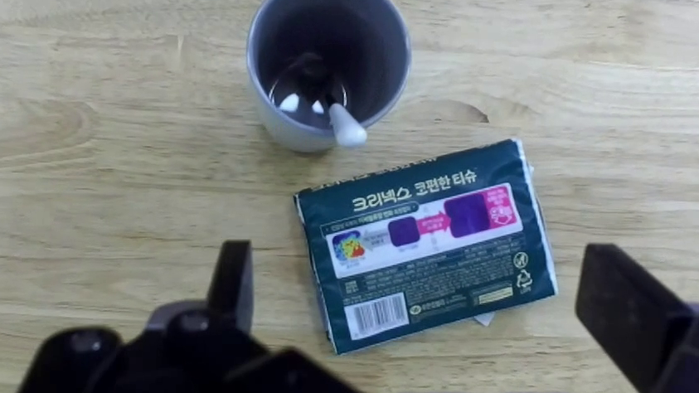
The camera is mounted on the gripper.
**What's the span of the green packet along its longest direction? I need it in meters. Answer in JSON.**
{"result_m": 0.158}

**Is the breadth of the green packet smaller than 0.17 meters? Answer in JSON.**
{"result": true}

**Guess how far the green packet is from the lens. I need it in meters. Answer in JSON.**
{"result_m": 0.401}

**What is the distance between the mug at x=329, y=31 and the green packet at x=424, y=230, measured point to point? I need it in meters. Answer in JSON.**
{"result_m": 0.142}

